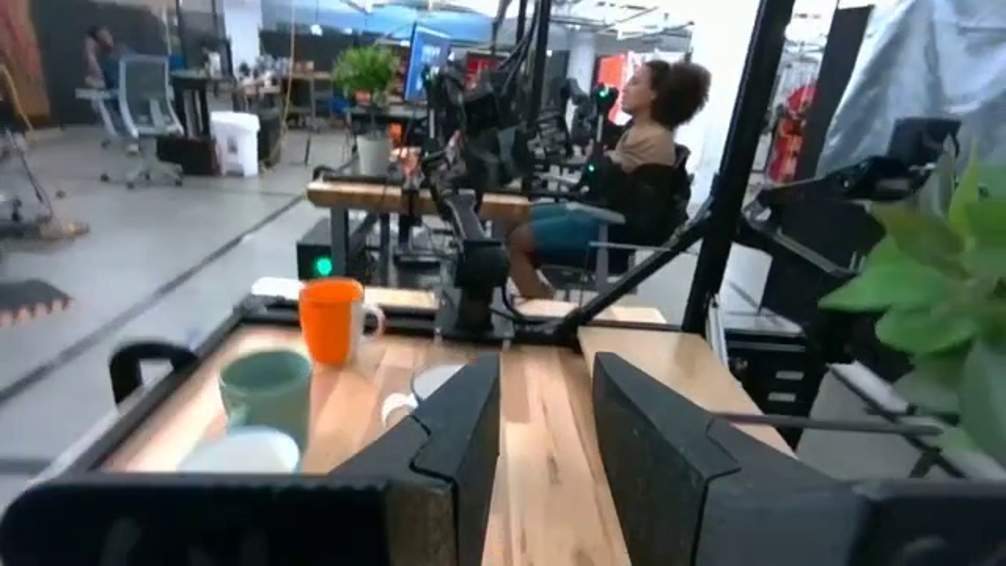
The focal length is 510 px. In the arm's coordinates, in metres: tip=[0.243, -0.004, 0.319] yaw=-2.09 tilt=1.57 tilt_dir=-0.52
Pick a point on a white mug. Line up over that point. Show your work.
White mug: pixel (257, 448)
Where the gripper would land: below the picture
Error right in the picture ≈ -0.197 m
Error up in the picture ≈ 0.235 m
Picture right, in the arm's axes = (cos(yaw), sin(yaw)) = (cos(-2.09), sin(-2.09)) = (-0.496, -0.868)
Picture up, in the arm's axes = (-sin(yaw), cos(yaw)) = (0.868, -0.496)
Move = error right × picture right + error up × picture up = -0.197 × (-0.496, -0.868) + 0.235 × (0.868, -0.496) = (0.302, 0.054) m
Target = tip + move = (0.243, -0.004) + (0.302, 0.054) = (0.545, 0.050) m
Distance to move = √(0.302² + 0.054²) = 0.307 m
Lined up to begin with (within 0.02 m)? 0.307 ≥ 0.02, so no
